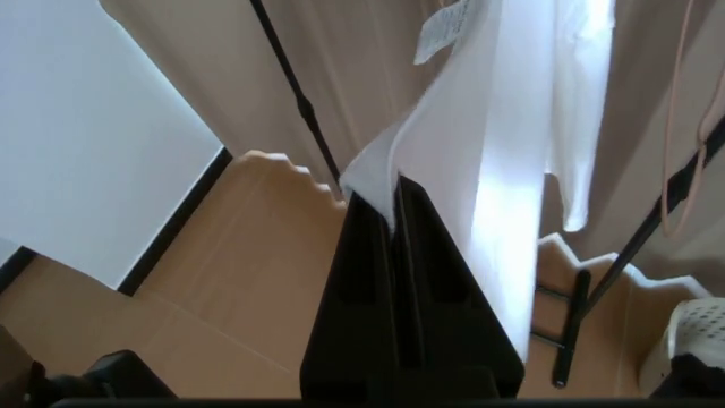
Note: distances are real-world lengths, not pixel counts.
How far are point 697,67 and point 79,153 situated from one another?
6.039 ft

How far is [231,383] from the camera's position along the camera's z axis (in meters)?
1.406

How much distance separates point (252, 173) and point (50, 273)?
1.192 m

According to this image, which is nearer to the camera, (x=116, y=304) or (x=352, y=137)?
(x=352, y=137)

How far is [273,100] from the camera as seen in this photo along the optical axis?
52.85 inches

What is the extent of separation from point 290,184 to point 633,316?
1.516m

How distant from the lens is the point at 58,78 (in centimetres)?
127.9

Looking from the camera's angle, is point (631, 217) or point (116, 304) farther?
point (116, 304)

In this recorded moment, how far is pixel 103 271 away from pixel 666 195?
1.982m

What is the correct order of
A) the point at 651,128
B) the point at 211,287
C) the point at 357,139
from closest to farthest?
1. the point at 651,128
2. the point at 357,139
3. the point at 211,287

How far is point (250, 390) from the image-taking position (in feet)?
4.509

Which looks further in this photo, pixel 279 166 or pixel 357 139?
pixel 279 166

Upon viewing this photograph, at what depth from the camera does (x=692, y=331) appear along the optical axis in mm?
1009

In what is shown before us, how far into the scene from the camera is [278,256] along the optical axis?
1.674 meters

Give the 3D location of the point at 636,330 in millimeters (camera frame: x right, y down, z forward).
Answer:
(879, 406, 1180)

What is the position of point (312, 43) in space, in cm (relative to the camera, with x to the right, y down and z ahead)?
(-13.4, -42.9, 98.5)

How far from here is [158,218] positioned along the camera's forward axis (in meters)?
1.785

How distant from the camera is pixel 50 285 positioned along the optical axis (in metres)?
1.912

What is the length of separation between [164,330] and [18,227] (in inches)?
26.26

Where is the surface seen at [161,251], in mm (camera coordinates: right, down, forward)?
(-998, 233, 1824)

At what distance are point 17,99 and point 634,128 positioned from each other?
1780mm

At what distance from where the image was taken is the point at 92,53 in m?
1.336

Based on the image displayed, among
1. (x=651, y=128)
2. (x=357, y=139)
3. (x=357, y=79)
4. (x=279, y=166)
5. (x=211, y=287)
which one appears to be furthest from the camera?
(x=279, y=166)
